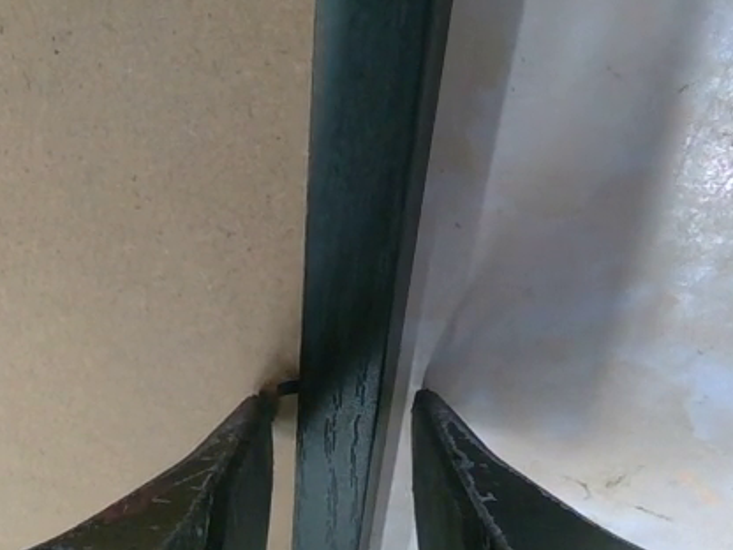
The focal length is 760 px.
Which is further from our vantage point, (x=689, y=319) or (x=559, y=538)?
(x=689, y=319)

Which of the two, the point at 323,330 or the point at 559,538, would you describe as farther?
the point at 323,330

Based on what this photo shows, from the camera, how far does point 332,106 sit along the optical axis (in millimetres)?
110

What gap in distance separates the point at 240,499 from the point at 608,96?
7.4cm

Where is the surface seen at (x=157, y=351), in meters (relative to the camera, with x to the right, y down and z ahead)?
(-0.041, 0.015, 0.150)

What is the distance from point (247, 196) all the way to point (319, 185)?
0.042ft

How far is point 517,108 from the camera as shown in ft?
0.36

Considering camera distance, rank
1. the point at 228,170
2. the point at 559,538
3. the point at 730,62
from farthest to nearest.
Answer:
the point at 228,170 → the point at 730,62 → the point at 559,538

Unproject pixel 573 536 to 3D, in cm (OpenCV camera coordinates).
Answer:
(2.1, 2.7, 7.8)

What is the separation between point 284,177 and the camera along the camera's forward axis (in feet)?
0.39

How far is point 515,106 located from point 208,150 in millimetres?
47

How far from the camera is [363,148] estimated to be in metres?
0.11

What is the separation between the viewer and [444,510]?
0.309 feet

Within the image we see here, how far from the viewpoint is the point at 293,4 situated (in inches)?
4.07

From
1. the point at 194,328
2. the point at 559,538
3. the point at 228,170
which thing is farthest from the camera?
the point at 194,328

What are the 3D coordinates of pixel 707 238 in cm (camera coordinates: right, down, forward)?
(5.1, -0.5, 11.4)

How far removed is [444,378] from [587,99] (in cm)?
6.0

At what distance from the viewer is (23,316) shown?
155 mm

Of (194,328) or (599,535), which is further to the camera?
(194,328)

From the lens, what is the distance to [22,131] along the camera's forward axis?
0.13m

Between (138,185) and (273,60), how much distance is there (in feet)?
0.12

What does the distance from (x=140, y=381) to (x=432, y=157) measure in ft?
0.26

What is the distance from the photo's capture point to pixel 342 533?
0.17m
